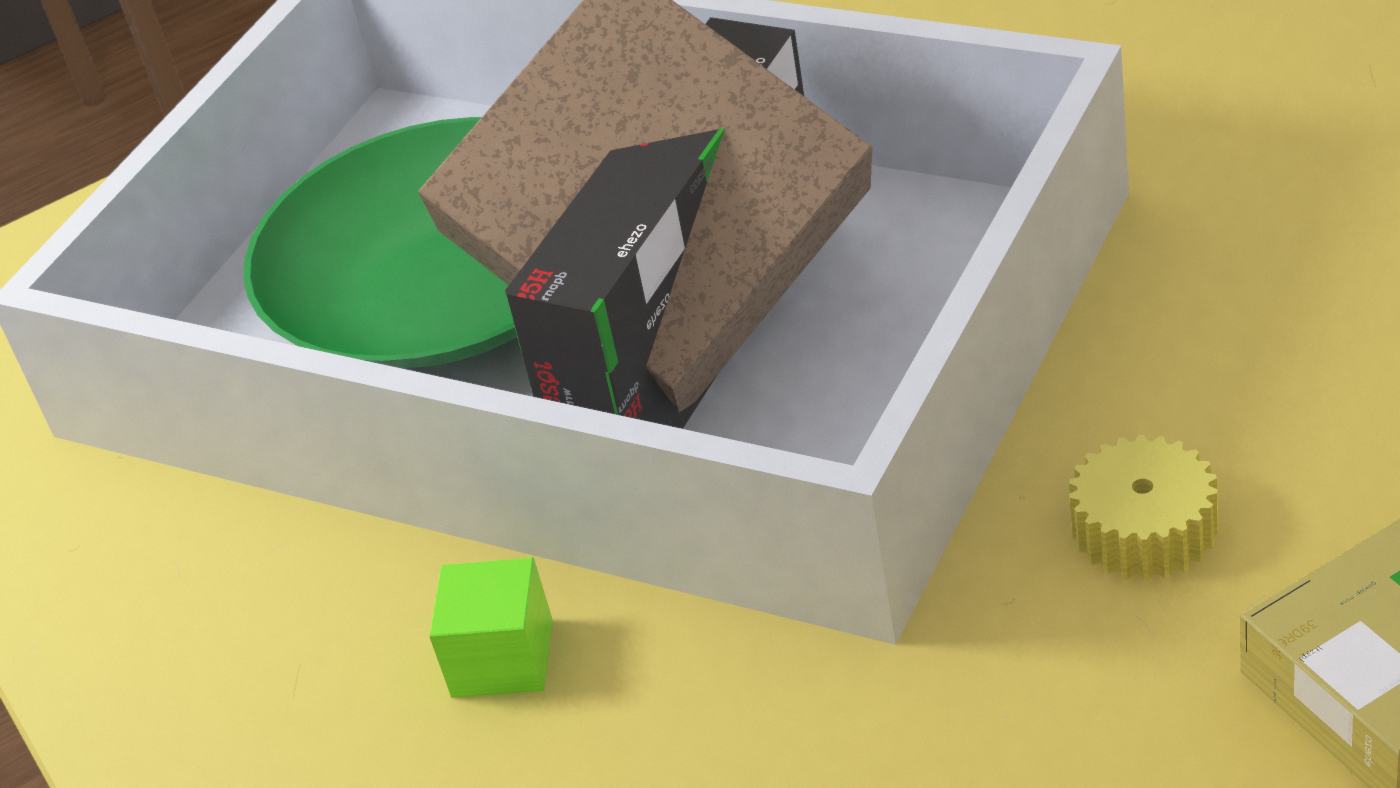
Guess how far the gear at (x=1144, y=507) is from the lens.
Roughly 0.836 m
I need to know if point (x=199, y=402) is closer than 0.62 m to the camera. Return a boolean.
False
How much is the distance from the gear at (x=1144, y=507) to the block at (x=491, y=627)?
Roughly 0.232 m
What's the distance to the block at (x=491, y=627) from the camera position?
Roughly 0.827 m
